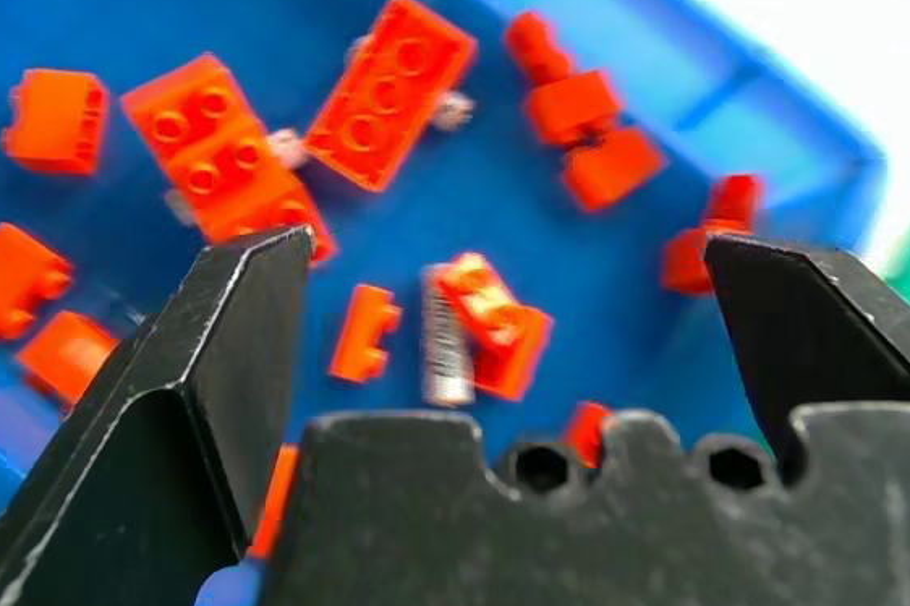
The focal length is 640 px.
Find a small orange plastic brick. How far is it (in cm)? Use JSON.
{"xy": [360, 363], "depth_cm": 19.6}
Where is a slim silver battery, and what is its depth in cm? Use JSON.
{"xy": [446, 352], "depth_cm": 20.1}
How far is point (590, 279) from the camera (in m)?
0.226
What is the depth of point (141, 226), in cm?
20.7
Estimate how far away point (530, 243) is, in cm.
22.6
